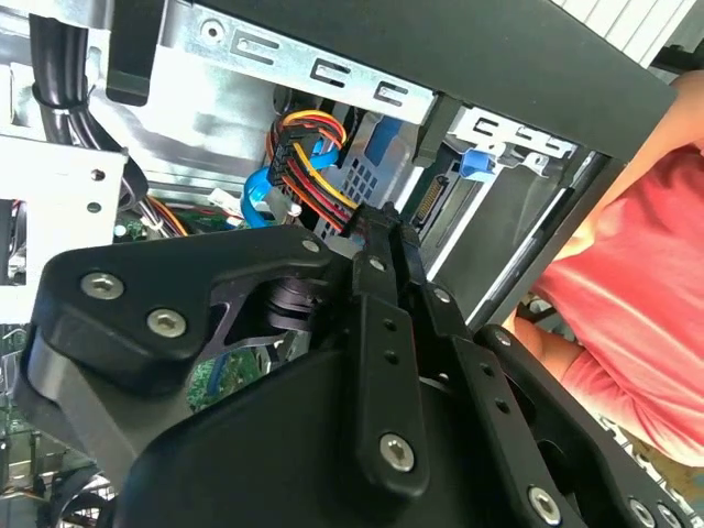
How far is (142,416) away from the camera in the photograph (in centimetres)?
6.5

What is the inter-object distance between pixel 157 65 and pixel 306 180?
0.151m

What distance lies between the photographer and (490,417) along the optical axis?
0.078 metres

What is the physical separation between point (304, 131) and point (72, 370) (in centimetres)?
13.9

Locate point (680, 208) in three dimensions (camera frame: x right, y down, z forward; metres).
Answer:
(0.466, -0.076, 0.608)

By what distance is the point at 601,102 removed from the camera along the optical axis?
0.576ft

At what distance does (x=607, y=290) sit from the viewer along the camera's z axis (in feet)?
2.171

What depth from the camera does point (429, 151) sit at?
154mm

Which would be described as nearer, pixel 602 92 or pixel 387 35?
pixel 387 35

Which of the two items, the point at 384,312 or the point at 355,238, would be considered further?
the point at 355,238

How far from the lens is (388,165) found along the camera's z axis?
0.204 m

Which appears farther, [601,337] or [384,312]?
[601,337]

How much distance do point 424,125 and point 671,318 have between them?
0.627 m

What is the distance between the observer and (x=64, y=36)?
0.107 metres

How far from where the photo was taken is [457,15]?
0.122 meters

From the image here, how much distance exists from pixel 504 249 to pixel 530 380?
0.492 feet

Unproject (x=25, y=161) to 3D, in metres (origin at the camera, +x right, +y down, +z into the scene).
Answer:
(-0.078, -0.024, 0.104)
